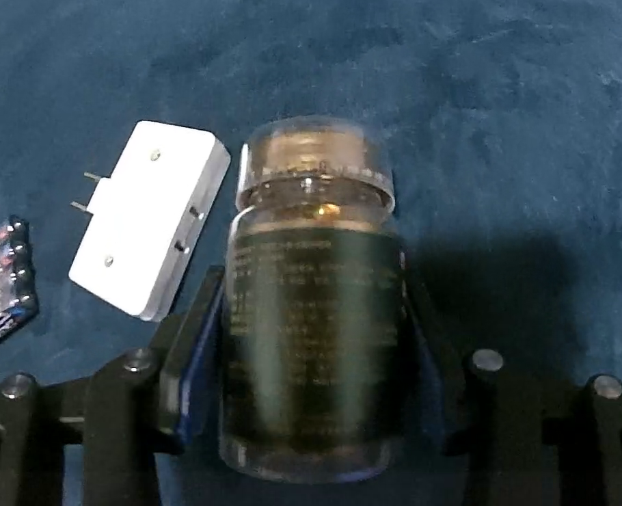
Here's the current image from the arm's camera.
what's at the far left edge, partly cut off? a small pack of shiny dark round-ended items
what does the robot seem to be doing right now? It seems to be grasping a bottle with its two-finger gripper.
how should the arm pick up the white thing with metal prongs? Grip it by the sides of its white body and keep clear of the prongs.
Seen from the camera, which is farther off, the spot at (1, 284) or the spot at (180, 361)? spot at (1, 284)
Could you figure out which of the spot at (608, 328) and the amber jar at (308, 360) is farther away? spot at (608, 328)
